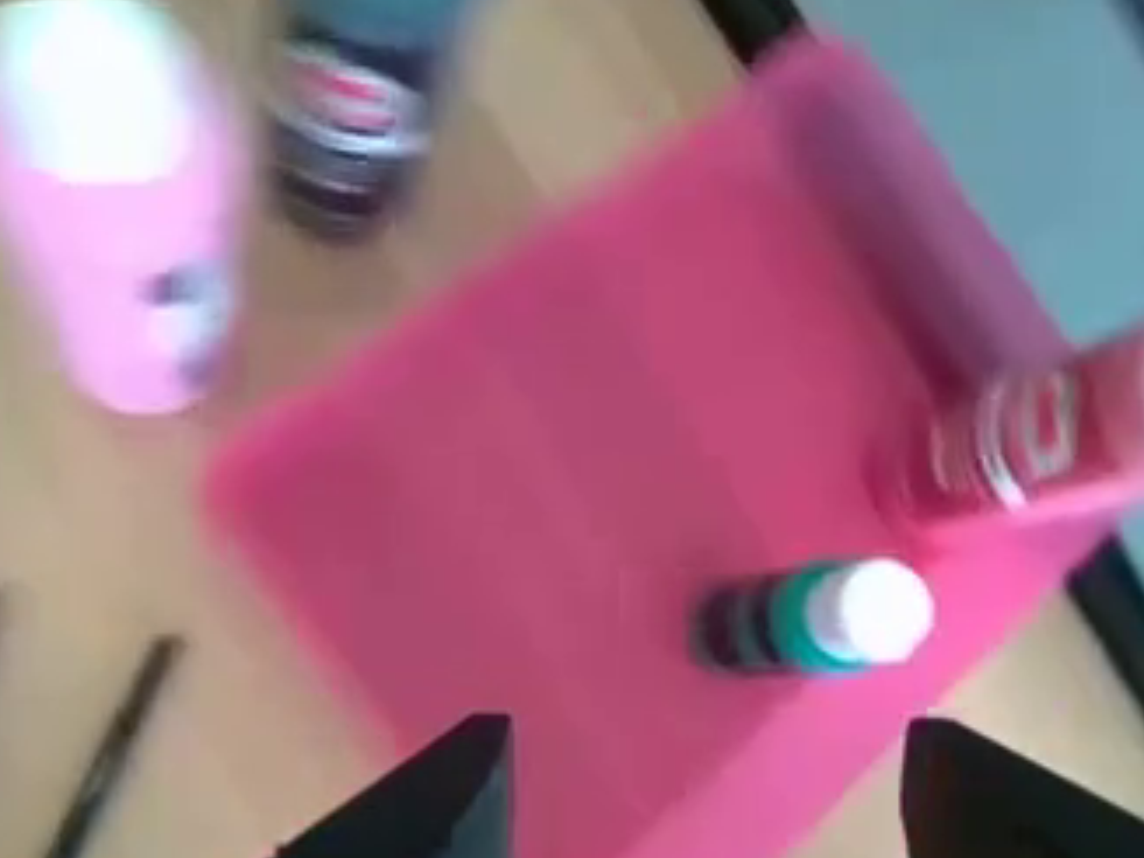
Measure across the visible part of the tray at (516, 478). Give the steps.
Actual size: about 25.8 cm
Opposite edges: (396, 751), (1006, 253)
Size in pixels = sqrt((1006 - 396)^2 + (751 - 253)^2) = 787 px
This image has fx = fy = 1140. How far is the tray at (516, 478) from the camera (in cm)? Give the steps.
Depth = focal length * actual size / size in pixels = 1140 * 25.8 / 787 = 37.4 cm
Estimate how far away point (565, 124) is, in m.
0.401
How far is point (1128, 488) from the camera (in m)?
0.321
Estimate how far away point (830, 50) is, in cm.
36.4
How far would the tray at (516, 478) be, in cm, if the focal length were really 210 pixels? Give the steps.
Depth = focal length * actual size / size in pixels = 210 * 25.8 / 787 = 6.9 cm
